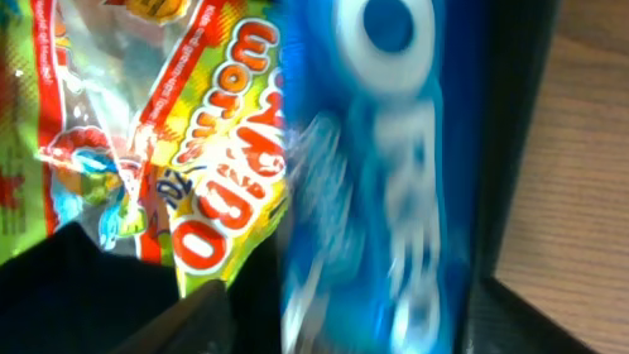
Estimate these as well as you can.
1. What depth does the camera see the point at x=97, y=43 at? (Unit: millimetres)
156 mm.
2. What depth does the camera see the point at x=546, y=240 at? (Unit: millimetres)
170 mm.
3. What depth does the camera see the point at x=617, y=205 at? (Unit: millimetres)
158 mm.
